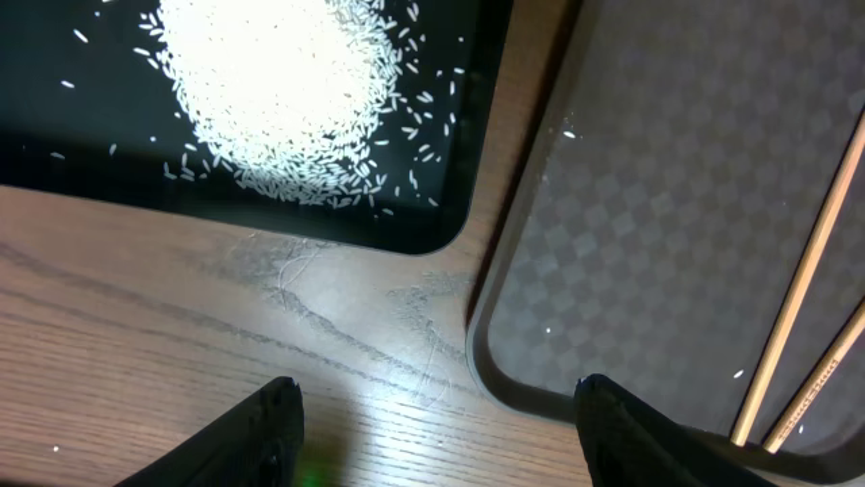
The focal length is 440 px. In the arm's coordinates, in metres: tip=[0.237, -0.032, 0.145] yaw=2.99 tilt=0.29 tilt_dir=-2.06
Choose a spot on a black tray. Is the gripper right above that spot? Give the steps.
Black tray: pixel (118, 108)
Going straight down, the gripper lands at: (408, 263)
Error right in the image ≈ -0.146 m
Error up in the image ≈ 0.075 m
Image right, in the arm's axes = (cos(yaw), sin(yaw)) = (cos(2.99), sin(2.99)) = (-0.989, 0.151)
Image up, in the arm's axes = (-sin(yaw), cos(yaw)) = (-0.151, -0.989)
Move = error right * image right + error up * image up = -0.146 * (-0.989, 0.151) + 0.075 * (-0.151, -0.989) = (0.133, -0.096) m
New position = tip + move = (0.237, -0.032) + (0.133, -0.096) = (0.370, -0.128) m
Length of the move = sqrt(0.133^2 + (-0.096)^2) = 0.164 m
Lined up (within 0.02 m)? 0.164 >= 0.02, so no
